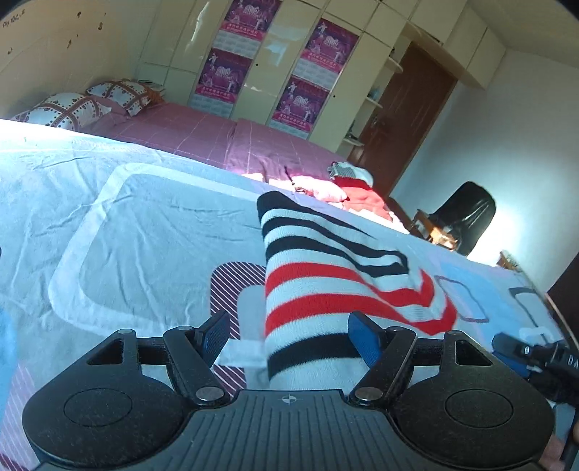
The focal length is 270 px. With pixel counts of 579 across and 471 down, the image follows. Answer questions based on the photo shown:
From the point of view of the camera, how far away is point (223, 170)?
43.5 centimetres

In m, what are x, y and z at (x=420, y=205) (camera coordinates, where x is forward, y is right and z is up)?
(3.062, 1.609, 0.580)

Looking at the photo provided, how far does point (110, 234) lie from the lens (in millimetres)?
231

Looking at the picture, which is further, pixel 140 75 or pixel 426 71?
pixel 426 71

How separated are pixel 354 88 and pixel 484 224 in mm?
1789

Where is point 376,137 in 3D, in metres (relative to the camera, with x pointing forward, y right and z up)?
(3.009, 1.065, 1.400)

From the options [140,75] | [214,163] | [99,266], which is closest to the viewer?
[99,266]

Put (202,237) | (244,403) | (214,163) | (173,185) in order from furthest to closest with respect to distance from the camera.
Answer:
(214,163), (173,185), (202,237), (244,403)

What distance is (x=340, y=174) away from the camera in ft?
4.916

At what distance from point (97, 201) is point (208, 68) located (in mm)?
2300

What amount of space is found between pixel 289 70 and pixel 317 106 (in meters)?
0.447

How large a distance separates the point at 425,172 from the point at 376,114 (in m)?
0.949

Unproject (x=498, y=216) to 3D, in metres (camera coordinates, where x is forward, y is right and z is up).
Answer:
(2.003, 1.973, 0.343)

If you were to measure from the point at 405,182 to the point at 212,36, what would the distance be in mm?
2902

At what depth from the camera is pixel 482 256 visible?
2122 mm

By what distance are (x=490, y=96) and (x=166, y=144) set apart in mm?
3255

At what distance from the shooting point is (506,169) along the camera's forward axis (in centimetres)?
193.1

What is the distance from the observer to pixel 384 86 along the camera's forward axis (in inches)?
99.27

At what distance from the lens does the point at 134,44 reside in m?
1.394

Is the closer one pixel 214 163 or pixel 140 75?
pixel 214 163

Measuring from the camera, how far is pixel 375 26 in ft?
5.756

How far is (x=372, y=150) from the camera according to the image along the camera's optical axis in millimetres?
3124

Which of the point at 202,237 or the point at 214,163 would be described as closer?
the point at 202,237
